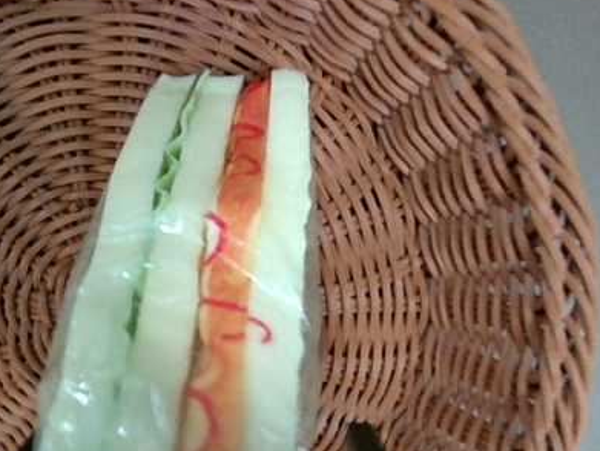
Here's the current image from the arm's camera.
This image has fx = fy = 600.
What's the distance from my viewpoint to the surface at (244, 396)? approx. 120 mm
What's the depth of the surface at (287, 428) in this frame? approx. 121 mm
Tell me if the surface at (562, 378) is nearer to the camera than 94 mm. no
